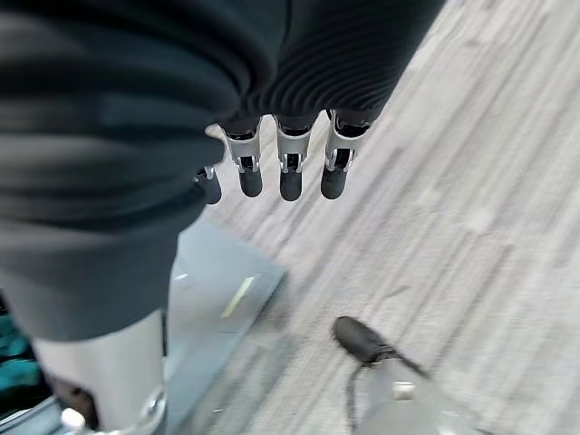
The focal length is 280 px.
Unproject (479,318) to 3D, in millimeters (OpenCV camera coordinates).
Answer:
(369, 156, 515)

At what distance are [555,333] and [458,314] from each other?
0.145 m

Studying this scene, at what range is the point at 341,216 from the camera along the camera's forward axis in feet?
2.149

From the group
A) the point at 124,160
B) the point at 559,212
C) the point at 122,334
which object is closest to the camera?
the point at 124,160

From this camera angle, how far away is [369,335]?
56.0cm

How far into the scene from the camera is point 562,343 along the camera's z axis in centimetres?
46.5

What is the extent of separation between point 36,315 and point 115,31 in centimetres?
6.6

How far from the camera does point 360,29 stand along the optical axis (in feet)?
0.208

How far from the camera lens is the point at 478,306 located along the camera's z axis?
20.50 inches

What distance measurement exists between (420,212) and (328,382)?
1.291ft

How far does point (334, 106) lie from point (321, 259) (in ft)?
1.853

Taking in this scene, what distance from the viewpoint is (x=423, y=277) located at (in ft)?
1.847

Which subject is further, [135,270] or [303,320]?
[303,320]

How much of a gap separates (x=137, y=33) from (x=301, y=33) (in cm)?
3.5

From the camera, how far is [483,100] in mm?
630

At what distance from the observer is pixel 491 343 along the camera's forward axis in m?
0.498

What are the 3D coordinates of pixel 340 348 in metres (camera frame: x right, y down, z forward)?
(0.130, 0.233, 0.570)

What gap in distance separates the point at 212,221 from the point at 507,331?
66.0 cm

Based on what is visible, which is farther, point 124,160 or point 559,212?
point 559,212

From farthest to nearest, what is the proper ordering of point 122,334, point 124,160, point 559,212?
point 559,212, point 122,334, point 124,160

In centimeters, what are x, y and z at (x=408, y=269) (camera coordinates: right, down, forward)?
(26.9, 7.6, 57.6)

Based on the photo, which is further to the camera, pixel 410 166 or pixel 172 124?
pixel 410 166

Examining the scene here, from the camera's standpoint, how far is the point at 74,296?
6.8 cm
